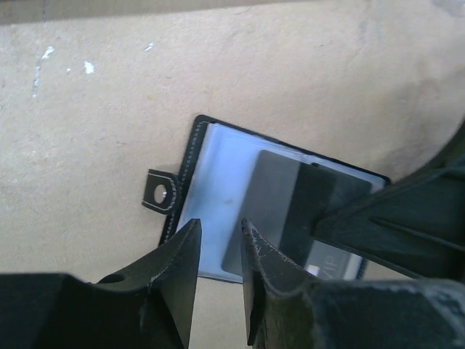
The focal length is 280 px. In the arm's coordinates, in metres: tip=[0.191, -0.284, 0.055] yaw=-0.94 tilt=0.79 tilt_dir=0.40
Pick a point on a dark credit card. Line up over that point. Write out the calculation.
Dark credit card: at (280, 208)
Going straight down, the gripper lands at: (210, 212)
Gap right in the picture ≈ 0.049 m
Gap up in the picture ≈ 0.001 m
Picture right, in the arm's axes = (cos(yaw), sin(yaw)) = (cos(-0.94), sin(-0.94)) = (0.590, -0.808)
Picture up, in the arm's axes = (-sin(yaw), cos(yaw)) = (0.808, 0.590)
Move = gap right * picture right + gap up * picture up = 0.049 * (0.590, -0.808) + 0.001 * (0.808, 0.590) = (0.030, -0.039) m
Target = tip + move = (0.191, -0.284) + (0.030, -0.039) = (0.221, -0.323) m
Length of the move = sqrt(0.030^2 + (-0.039)^2) = 0.049 m
Lined up already (within 0.02 m)? 0.049 >= 0.02, so no
